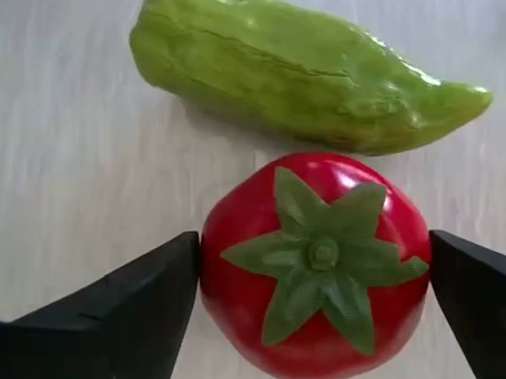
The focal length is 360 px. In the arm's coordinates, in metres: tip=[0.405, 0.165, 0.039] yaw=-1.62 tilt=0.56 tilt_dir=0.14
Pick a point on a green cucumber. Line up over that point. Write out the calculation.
Green cucumber: pixel (295, 74)
Spot straight below the gripper: (319, 245)
Error right in the image ≈ -0.007 m
Error up in the image ≈ 0.056 m
Image right, in the arm's axes = (cos(yaw), sin(yaw)) = (cos(-1.62), sin(-1.62)) = (-0.049, -0.999)
Image up, in the arm's axes = (-sin(yaw), cos(yaw)) = (0.999, -0.049)
Move = error right × image right + error up × image up = -0.007 × (-0.049, -0.999) + 0.056 × (0.999, -0.049) = (0.056, 0.004) m
Target = tip + move = (0.405, 0.165) + (0.056, 0.004) = (0.461, 0.169) m
Length of the move = √(0.056² + 0.004²) = 0.056 m
Lined up to begin with (within 0.02 m)? 0.056 ≥ 0.02, so no
